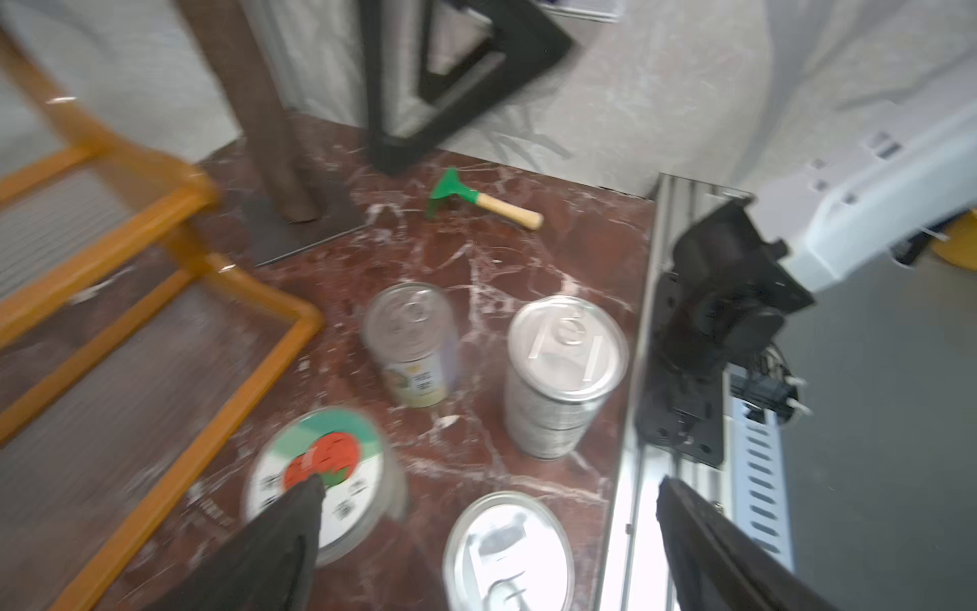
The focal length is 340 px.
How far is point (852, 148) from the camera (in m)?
0.207
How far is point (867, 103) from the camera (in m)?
0.414
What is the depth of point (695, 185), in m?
0.540
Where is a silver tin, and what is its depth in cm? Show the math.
Location: (507, 567)
Opposite edges: (445, 550), (571, 550)
Span in pixels = 571 - 445 = 126 px
Real span: about 7.8 cm
Distance from the camera = focal length * real span / span in pixels = 340 * 7.8 / 126 = 21.0 cm
